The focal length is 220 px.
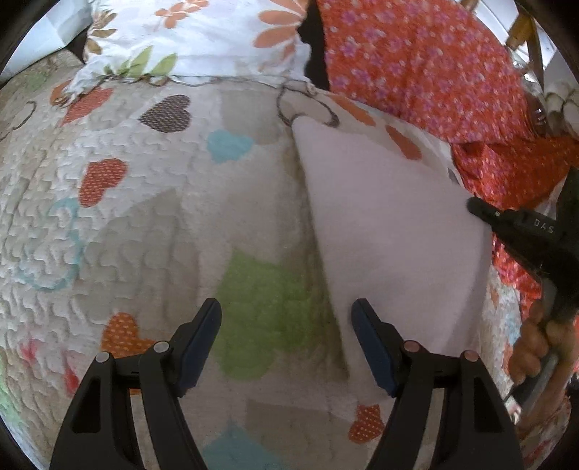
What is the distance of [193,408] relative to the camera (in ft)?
0.358

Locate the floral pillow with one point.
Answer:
(202, 39)

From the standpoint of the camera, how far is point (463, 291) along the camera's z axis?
0.392 ft

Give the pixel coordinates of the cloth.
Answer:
(390, 232)

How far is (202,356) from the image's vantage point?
79 mm

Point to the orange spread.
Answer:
(415,62)

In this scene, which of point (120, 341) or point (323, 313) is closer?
point (120, 341)

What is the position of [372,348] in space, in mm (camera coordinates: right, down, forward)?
(36, 44, 81)

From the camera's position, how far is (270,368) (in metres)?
0.138

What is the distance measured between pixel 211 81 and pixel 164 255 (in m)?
0.272

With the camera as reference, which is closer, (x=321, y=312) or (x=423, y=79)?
(x=321, y=312)

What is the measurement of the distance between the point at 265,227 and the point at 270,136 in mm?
124

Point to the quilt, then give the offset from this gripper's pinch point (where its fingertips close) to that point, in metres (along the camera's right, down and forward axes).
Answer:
(145,203), offset (-0.124, -0.069, 0.035)

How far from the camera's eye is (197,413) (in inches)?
4.26

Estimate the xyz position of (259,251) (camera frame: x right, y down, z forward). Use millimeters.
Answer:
(-21, 7, 177)

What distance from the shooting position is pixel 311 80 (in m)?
0.361

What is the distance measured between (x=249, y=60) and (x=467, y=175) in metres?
0.559

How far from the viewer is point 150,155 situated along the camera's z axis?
18.7 centimetres

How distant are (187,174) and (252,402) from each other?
0.657 feet

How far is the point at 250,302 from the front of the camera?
0.157 meters

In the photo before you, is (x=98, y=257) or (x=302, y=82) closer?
(x=98, y=257)
